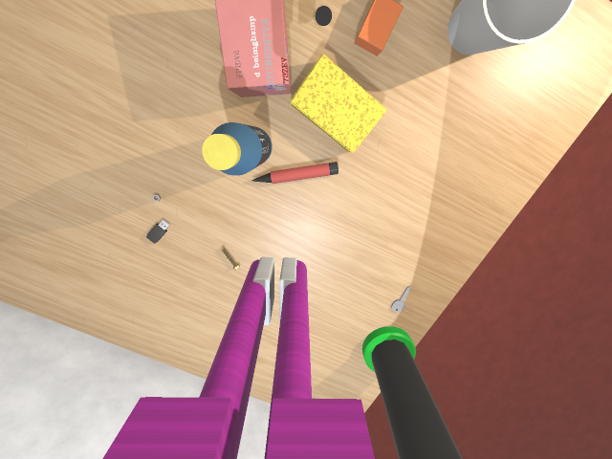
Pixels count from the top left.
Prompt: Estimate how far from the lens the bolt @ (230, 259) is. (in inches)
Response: 17.6 inches

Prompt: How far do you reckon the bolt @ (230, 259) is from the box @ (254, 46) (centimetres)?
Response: 28.9 centimetres

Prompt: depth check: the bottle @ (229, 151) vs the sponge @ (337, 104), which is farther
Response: The sponge

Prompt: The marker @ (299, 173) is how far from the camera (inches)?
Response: 15.6 inches

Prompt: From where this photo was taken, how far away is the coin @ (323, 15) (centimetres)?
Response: 35.1 centimetres

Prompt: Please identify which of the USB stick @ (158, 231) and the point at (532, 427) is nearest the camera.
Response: The USB stick @ (158, 231)

